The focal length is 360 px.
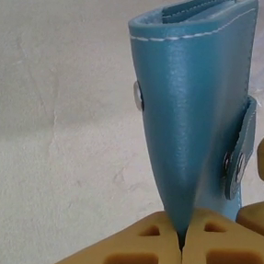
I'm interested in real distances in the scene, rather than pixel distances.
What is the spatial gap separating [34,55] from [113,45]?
5.9cm

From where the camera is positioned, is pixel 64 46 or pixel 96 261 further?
pixel 64 46

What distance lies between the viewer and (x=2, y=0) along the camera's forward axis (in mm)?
245

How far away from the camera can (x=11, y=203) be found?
229 mm

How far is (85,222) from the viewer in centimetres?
24.4

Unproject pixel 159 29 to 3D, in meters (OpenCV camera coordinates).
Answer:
(0.005, -0.019, 0.065)

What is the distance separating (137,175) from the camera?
26.4cm

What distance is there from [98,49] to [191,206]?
0.20 meters

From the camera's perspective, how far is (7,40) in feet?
0.80

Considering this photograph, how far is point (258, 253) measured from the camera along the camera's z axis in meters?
0.07

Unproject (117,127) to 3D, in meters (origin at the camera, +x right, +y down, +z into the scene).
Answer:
(-0.010, -0.004, 0.264)

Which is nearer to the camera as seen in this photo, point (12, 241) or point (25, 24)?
point (12, 241)

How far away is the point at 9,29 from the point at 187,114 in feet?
0.68

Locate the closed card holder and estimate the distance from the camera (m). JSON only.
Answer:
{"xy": [195, 100], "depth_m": 0.073}

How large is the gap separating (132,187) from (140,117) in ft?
0.17

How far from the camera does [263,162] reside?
0.12m

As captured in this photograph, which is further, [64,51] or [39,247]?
[64,51]

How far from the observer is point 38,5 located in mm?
254
